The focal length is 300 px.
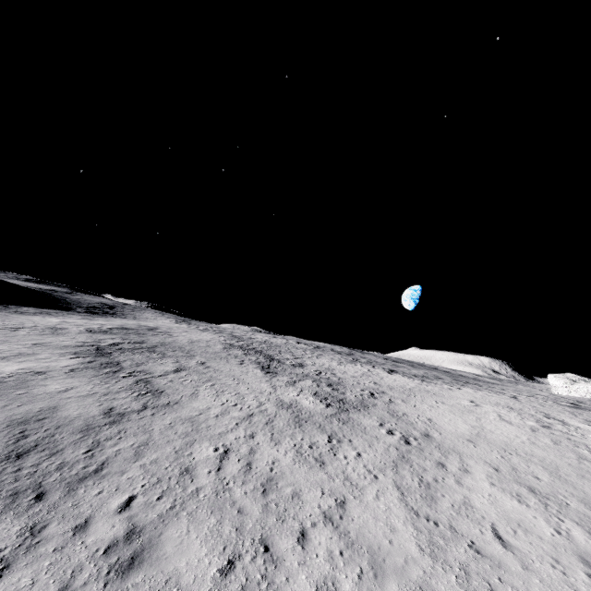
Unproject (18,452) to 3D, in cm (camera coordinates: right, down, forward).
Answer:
(-970, 552, 1036)

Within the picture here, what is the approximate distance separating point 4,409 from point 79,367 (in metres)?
7.21

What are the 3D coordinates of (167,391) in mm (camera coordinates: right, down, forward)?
(-7933, 5928, 18328)

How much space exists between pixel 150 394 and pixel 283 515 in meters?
11.7

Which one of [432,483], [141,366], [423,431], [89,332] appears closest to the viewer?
[432,483]

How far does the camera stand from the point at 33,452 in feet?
34.5

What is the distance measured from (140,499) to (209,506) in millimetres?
2088

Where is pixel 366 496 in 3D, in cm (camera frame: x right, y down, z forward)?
(243, 692, 1018)

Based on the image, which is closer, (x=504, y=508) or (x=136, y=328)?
(x=504, y=508)

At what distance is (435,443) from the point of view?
1484cm

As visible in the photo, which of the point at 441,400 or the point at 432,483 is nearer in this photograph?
the point at 432,483

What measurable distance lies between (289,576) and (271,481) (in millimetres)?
3583

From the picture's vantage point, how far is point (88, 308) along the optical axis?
66.1m

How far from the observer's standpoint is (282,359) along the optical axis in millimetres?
36219

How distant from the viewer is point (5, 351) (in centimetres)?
2081

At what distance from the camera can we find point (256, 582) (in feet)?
22.3

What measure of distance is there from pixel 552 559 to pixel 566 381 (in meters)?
65.3

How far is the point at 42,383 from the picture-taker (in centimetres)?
1648

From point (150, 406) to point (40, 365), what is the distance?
982 centimetres

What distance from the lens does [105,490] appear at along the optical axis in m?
9.12

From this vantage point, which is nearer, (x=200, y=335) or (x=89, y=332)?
(x=89, y=332)

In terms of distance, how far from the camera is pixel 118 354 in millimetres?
25391

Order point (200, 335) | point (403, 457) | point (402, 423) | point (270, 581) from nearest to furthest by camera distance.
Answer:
point (270, 581) < point (403, 457) < point (402, 423) < point (200, 335)
